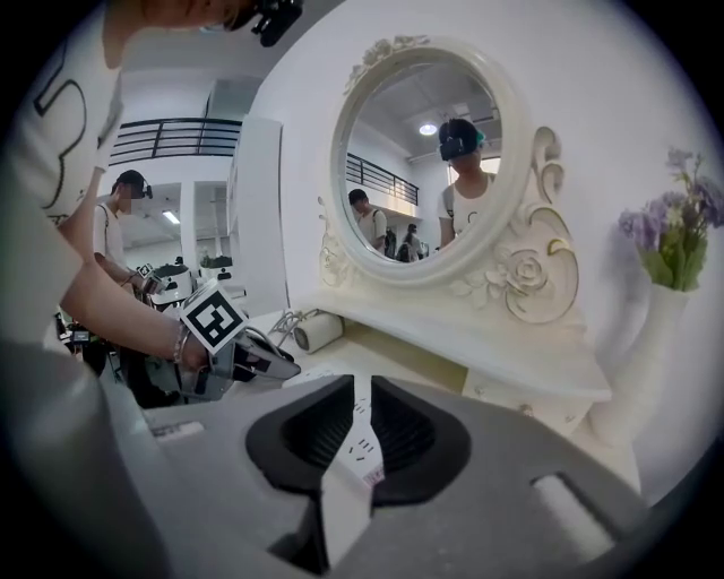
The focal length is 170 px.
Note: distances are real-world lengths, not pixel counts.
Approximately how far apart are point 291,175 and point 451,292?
37.08 inches

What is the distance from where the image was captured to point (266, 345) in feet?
0.892

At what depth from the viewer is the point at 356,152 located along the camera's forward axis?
1.499 ft

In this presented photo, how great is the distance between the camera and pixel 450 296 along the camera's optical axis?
0.306m

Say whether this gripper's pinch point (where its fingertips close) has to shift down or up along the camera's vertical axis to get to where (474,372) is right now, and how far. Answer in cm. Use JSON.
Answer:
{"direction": "down", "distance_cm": 5.7}

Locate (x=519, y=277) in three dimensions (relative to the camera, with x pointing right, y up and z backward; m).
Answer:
(0.231, 0.016, -0.203)

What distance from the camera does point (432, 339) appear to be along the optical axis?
230 millimetres

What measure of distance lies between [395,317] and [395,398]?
253 millimetres

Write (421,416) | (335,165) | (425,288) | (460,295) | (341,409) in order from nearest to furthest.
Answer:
(421,416) → (341,409) → (460,295) → (425,288) → (335,165)

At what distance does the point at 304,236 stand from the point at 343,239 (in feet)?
1.043

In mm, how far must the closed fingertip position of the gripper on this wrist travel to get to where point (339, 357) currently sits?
266

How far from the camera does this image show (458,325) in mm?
284

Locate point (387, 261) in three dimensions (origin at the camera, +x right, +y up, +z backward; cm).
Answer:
(5.5, 6.4, -40.8)

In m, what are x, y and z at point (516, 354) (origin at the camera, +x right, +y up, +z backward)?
(0.198, -0.087, -0.171)

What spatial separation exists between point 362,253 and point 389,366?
0.946 feet

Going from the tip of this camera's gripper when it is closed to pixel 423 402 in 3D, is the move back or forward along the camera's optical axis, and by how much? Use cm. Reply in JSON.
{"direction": "back", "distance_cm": 3.4}

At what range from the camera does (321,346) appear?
38.0 centimetres

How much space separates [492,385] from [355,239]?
45.3 cm

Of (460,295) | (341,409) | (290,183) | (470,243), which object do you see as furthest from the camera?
(290,183)

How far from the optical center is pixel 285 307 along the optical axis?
1059 mm

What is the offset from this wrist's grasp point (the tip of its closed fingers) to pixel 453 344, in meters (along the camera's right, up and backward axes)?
(0.128, -0.024, -0.106)

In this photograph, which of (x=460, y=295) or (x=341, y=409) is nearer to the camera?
(x=341, y=409)

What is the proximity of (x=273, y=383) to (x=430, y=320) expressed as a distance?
31.1cm

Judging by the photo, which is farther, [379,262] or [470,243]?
[379,262]

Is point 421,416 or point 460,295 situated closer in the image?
point 421,416

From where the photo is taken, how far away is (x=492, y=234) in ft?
0.743

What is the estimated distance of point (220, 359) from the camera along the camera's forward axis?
0.177 m
